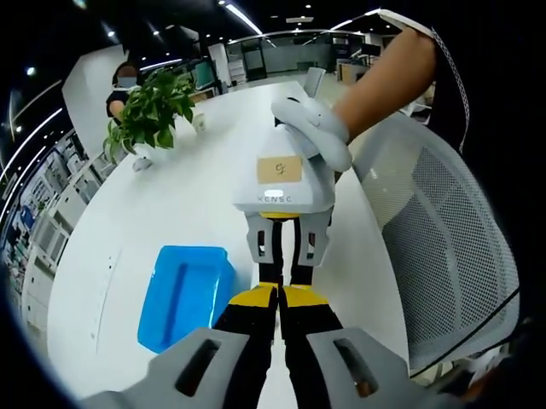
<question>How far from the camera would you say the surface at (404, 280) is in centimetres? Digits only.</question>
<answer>23.4</answer>
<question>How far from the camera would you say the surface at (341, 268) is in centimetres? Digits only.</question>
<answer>23.6</answer>
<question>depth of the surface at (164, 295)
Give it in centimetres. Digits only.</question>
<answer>21.5</answer>
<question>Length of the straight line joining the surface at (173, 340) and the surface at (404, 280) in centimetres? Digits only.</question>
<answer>38.7</answer>
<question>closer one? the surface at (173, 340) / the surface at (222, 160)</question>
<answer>surface at (173, 340)</answer>
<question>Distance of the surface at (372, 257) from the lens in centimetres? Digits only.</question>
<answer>23.7</answer>
